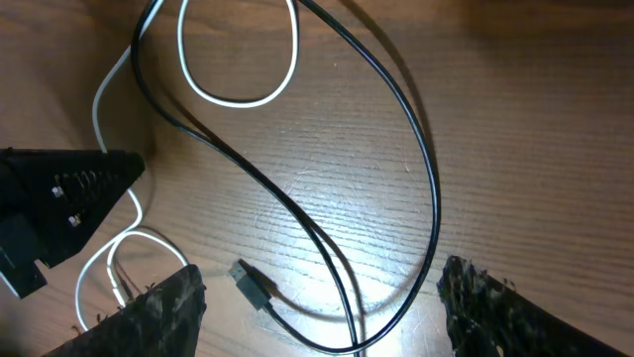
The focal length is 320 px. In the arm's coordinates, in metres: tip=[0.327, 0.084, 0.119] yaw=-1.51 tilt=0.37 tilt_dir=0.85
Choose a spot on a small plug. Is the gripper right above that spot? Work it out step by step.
Small plug: pixel (254, 292)
Going straight down, the gripper lands at: (366, 198)
Gap right in the picture ≈ -0.085 m
Gap up in the picture ≈ -0.082 m
Picture right, in the arm's axes = (cos(yaw), sin(yaw)) = (cos(-1.51), sin(-1.51)) = (0.061, -0.998)
Picture up, in the arm's axes = (-sin(yaw), cos(yaw)) = (0.998, 0.061)
Move = gap right × picture right + gap up × picture up = -0.085 × (0.061, -0.998) + (-0.082) × (0.998, 0.061) = (-0.087, 0.080) m
Target = tip + move = (0.327, 0.084) + (-0.087, 0.080) = (0.240, 0.164) m
Distance to move = √((-0.087)² + 0.080²) = 0.118 m
Lined up (within 0.02 m)? 0.118 ≥ 0.02, so no
